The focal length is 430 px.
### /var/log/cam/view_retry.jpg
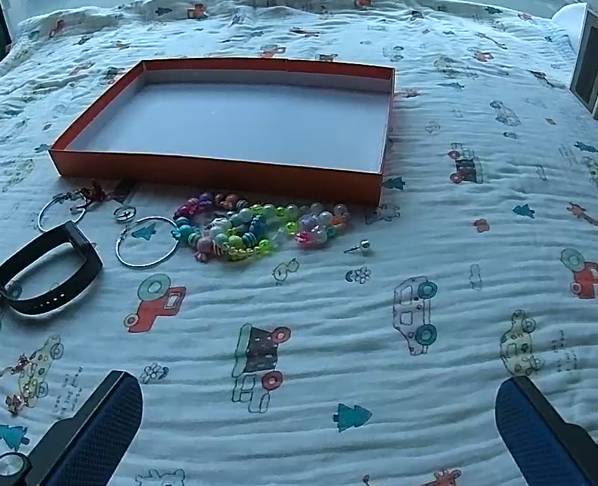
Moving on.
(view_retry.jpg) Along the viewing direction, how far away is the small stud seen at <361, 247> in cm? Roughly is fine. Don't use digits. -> twenty-eight centimetres
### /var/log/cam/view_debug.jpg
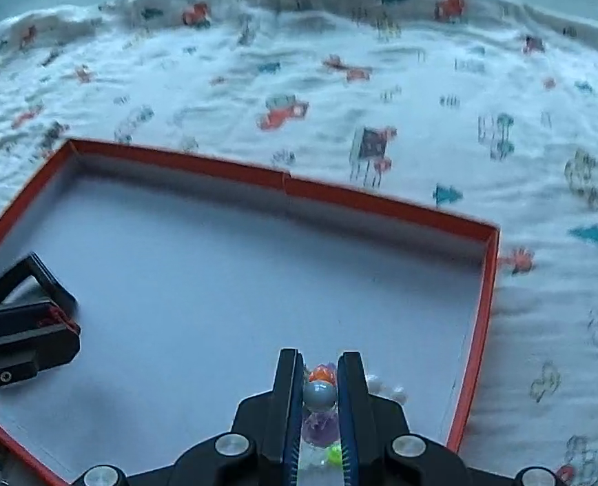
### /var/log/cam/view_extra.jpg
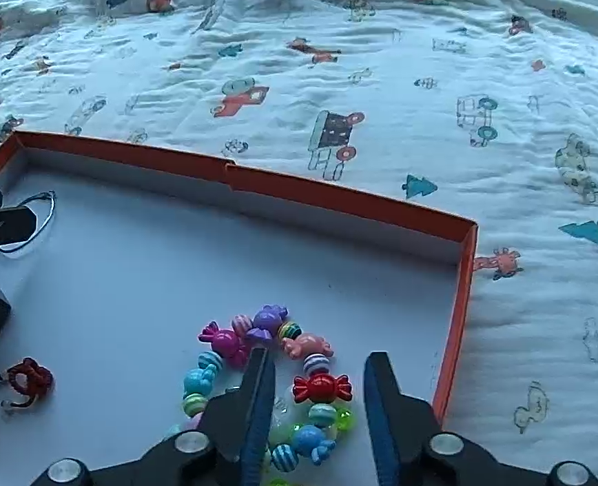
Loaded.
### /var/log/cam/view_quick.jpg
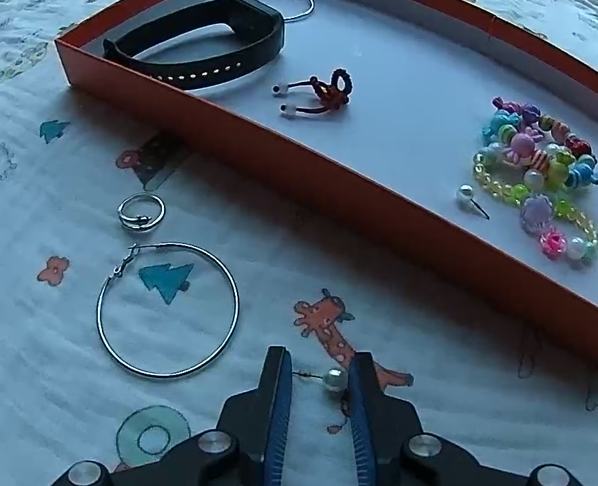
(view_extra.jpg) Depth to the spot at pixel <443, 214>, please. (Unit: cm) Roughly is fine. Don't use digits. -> seventeen centimetres
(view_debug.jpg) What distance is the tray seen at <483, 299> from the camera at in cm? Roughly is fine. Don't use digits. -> eighteen centimetres
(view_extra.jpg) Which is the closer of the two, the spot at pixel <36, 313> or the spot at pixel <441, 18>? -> the spot at pixel <36, 313>
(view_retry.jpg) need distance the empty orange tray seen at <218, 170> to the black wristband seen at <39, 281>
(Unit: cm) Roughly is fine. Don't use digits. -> sixteen centimetres
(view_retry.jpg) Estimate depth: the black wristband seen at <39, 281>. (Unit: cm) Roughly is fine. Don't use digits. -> twenty-seven centimetres
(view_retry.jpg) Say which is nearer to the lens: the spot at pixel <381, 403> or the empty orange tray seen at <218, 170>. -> the spot at pixel <381, 403>
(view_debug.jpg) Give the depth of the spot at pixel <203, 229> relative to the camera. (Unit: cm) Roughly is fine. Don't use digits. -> twenty-five centimetres
